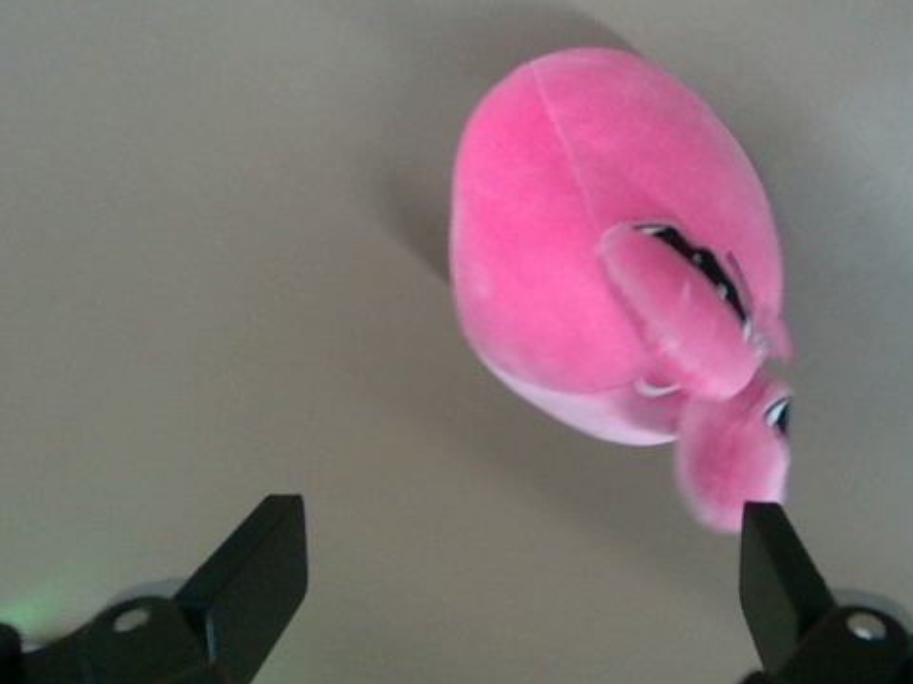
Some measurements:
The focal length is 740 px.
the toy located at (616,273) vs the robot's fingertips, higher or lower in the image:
Higher
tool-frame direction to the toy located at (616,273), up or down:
Up
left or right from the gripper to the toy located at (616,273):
Right
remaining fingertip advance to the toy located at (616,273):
6 cm
